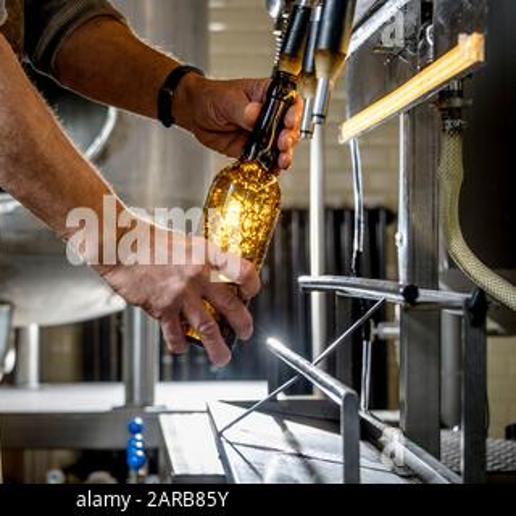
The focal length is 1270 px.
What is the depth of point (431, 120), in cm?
135.1
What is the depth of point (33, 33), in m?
1.362
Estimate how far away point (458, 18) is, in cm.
118.7
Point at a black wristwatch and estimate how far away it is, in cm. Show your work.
Position in the image: (171, 91)
Endpoints: (160, 120), (184, 65)
Size in pixels = √((184 - 160)² + (120 - 65)²) = 60 px
Real size ≈ 6.1 cm
Distance = focal length · real size / size in pixels = 1270 · 6.1 / 60 = 129.1 cm
